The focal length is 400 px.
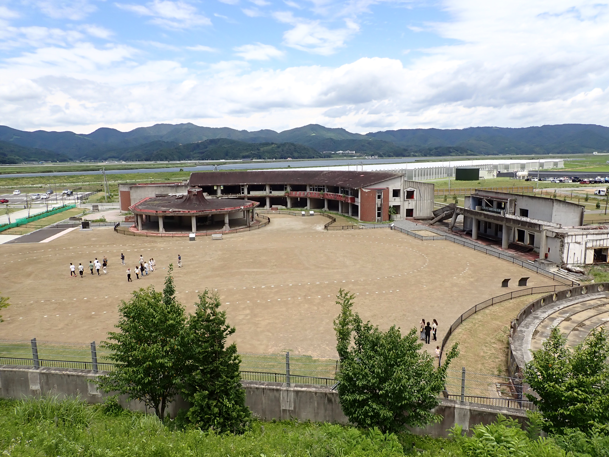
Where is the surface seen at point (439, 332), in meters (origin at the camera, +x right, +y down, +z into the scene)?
(8.26, 6.38, 24.28)

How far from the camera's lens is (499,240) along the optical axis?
5084 cm

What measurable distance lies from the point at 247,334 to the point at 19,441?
1295 centimetres

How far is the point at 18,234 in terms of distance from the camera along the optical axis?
5772 centimetres

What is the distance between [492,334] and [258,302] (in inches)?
622

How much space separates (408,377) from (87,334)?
1973 centimetres

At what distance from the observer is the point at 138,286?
33.6 metres

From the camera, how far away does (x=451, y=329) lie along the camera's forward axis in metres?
23.3

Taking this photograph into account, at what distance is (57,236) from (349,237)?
134 ft

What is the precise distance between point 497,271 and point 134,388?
3336 cm

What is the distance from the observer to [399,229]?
188 feet

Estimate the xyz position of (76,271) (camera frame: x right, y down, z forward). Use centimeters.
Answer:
(-2183, 410, 3794)

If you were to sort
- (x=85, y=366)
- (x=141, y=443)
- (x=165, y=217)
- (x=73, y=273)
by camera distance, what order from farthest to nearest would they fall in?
(x=165, y=217) → (x=73, y=273) → (x=85, y=366) → (x=141, y=443)

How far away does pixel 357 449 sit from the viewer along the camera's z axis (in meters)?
11.8

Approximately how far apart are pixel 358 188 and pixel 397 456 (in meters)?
57.4

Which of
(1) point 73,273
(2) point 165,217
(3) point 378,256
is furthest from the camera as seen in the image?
(2) point 165,217

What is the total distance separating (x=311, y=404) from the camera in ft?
57.1

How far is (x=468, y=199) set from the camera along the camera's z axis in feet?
190

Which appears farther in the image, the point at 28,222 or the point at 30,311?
the point at 28,222

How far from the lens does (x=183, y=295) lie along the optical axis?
31203mm

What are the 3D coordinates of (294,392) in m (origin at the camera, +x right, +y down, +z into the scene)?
(-0.46, 7.24, 17.47)

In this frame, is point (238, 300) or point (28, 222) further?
point (28, 222)

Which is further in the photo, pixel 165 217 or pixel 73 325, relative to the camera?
pixel 165 217
